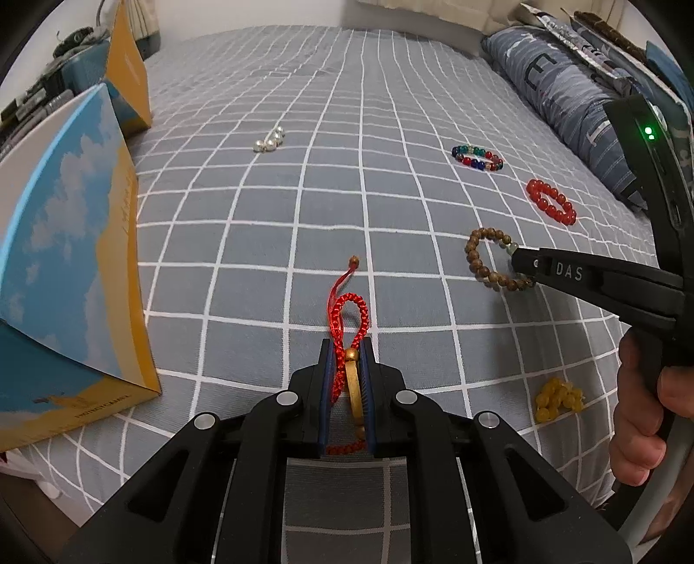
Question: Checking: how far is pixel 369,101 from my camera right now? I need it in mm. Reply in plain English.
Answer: The distance between the lens and pixel 369,101 is 342 mm.

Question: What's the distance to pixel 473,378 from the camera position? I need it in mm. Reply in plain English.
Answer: The image puts pixel 473,378 at a depth of 137 mm.

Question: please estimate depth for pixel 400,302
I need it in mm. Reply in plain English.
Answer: From the viewpoint of this photo, pixel 400,302 is 159 mm away.

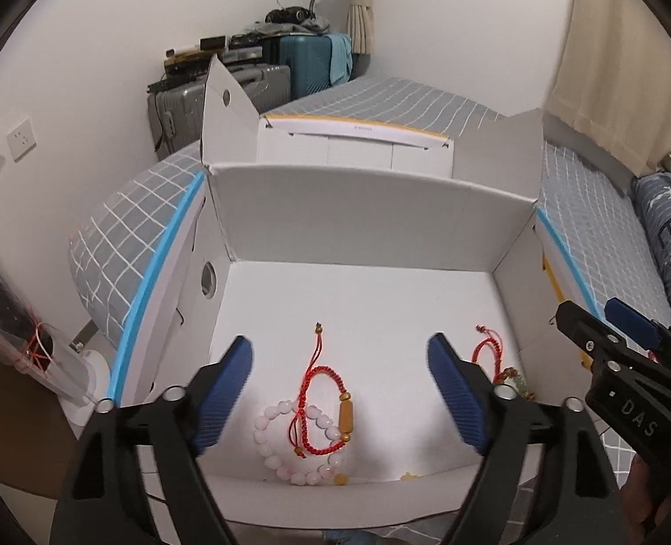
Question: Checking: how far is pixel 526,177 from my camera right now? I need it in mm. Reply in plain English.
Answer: The distance between the lens and pixel 526,177 is 242 mm.

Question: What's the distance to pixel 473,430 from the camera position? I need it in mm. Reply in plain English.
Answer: The image puts pixel 473,430 at a depth of 61 mm.

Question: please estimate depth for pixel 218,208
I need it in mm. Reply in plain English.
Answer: From the viewpoint of this photo, pixel 218,208 is 231 mm away.

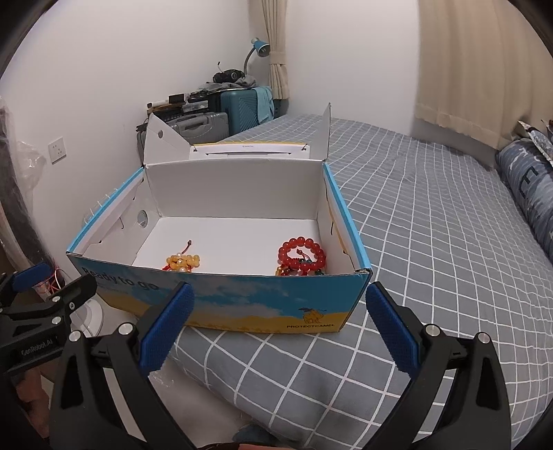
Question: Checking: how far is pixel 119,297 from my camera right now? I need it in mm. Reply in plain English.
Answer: The distance between the lens and pixel 119,297 is 200 mm.

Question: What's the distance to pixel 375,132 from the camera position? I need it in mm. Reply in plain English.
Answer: The image puts pixel 375,132 at a depth of 1026 mm.

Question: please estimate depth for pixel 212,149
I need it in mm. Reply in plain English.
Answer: From the viewpoint of this photo, pixel 212,149 is 557 mm away.

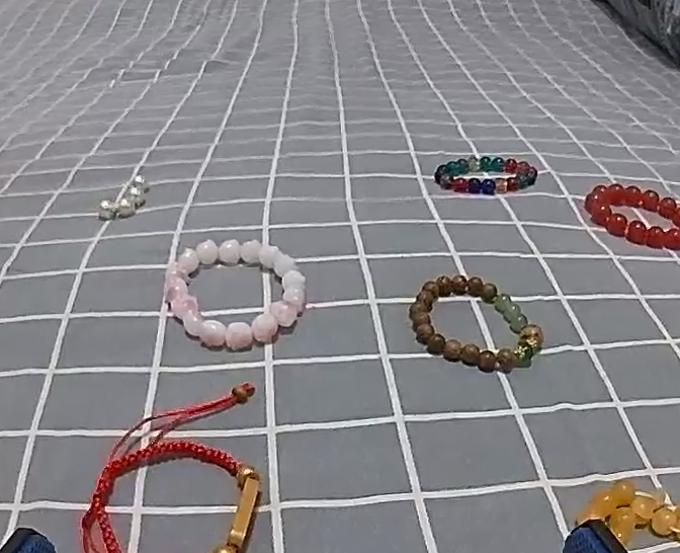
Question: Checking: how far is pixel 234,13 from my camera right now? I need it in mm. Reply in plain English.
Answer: The distance between the lens and pixel 234,13 is 899 mm.

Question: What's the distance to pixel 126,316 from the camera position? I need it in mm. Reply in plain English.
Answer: The image puts pixel 126,316 at a depth of 288 mm.

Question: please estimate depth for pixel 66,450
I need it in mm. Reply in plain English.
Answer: From the viewpoint of this photo, pixel 66,450 is 222 mm away.

